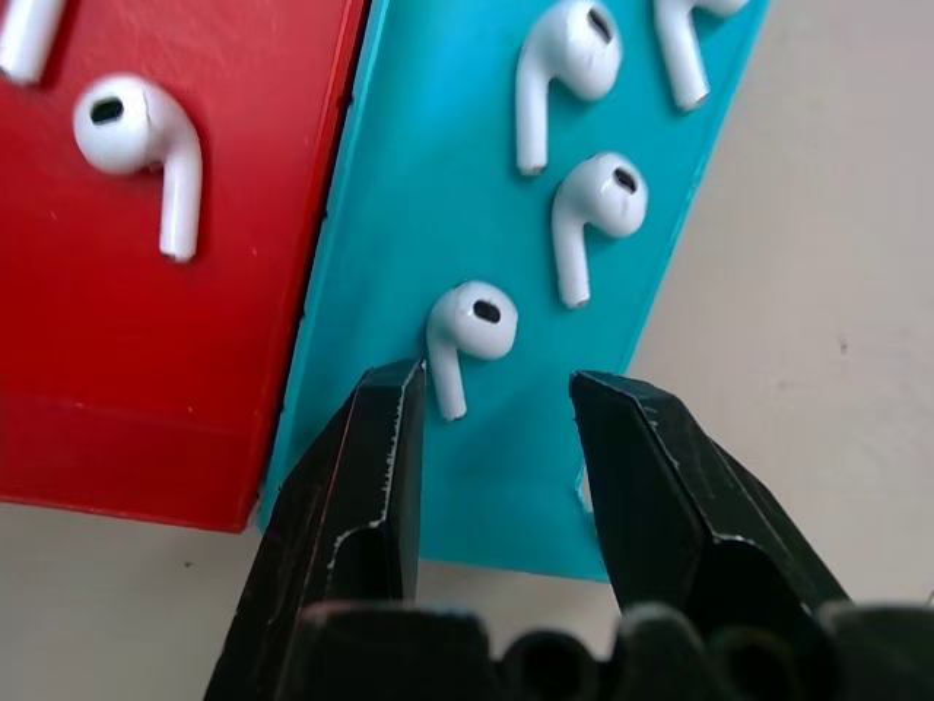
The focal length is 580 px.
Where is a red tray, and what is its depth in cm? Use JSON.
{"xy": [143, 364], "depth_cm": 10.3}
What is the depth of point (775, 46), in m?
0.109
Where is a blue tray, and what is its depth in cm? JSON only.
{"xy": [432, 211], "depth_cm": 10.4}
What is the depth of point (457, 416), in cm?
11.2
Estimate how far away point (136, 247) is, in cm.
9.7
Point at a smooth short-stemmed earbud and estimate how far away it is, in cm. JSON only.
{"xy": [475, 320], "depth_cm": 10.3}
